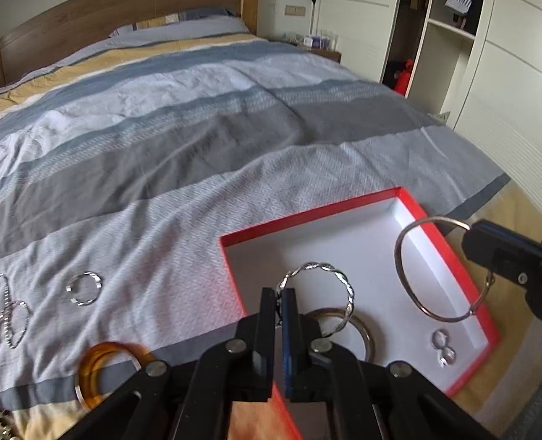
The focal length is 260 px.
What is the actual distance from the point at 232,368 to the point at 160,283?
0.170 m

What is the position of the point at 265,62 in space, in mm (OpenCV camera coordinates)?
(-20, -499, 709)

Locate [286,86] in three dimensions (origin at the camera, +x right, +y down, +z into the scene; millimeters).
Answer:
(34, -312, 546)

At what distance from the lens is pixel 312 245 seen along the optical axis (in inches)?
9.86

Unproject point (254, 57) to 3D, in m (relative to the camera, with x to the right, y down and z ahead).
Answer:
(-0.062, -0.558, 0.759)

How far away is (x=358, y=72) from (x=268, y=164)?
150.9 centimetres

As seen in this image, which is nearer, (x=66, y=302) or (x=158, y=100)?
(x=66, y=302)

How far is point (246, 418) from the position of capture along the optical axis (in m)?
0.146

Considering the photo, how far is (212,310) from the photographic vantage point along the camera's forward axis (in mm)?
204

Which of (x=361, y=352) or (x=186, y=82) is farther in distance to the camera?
(x=186, y=82)

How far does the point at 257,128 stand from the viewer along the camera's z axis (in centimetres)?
39.2

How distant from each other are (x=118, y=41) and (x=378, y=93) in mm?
1248

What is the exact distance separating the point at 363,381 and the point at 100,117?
0.626m

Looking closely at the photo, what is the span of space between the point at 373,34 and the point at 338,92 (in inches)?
43.85

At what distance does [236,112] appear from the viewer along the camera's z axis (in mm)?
426

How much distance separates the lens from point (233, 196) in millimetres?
286

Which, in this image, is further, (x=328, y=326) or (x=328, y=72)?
(x=328, y=72)

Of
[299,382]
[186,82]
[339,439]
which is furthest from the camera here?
[186,82]

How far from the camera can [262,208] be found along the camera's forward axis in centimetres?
27.9

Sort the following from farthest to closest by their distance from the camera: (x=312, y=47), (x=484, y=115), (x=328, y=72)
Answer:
1. (x=312, y=47)
2. (x=484, y=115)
3. (x=328, y=72)

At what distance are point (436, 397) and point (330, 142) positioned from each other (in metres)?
0.369

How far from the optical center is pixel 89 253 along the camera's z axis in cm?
22.9

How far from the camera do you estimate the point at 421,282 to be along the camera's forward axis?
0.230 m
